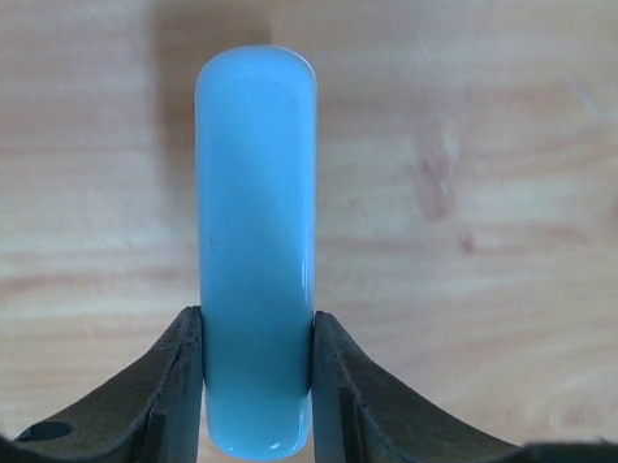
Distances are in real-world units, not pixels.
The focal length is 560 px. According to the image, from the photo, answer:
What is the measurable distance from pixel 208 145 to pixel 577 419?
23.4 cm

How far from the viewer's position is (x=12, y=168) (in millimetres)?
180

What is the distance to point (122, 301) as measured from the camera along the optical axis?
8.21 inches

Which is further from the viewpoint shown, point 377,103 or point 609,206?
point 609,206

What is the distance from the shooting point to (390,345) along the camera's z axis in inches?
9.30

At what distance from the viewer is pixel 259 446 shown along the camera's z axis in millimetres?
142

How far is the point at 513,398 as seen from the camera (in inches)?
10.23

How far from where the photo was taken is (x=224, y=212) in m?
0.131

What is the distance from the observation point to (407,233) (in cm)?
21.4

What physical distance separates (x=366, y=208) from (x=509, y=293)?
7.4cm

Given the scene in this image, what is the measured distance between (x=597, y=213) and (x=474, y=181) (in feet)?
0.175

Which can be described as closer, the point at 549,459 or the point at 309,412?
the point at 549,459

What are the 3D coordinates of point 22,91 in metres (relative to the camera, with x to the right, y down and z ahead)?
(-0.090, -0.044, 0.170)

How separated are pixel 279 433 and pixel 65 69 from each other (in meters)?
0.125

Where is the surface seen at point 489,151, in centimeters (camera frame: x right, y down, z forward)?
(6.3, -2.8, 20.4)

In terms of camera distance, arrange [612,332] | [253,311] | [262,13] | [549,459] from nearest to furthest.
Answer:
[549,459] → [253,311] → [262,13] → [612,332]

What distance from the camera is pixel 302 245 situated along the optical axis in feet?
0.440

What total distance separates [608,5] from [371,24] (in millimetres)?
76

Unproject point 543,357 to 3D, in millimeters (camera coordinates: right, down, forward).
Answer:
(101, 55, 251)

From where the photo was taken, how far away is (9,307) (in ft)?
0.664

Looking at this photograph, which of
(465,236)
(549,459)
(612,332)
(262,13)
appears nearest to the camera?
(549,459)

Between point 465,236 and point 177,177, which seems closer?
point 177,177

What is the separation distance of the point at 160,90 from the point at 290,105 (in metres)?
0.068
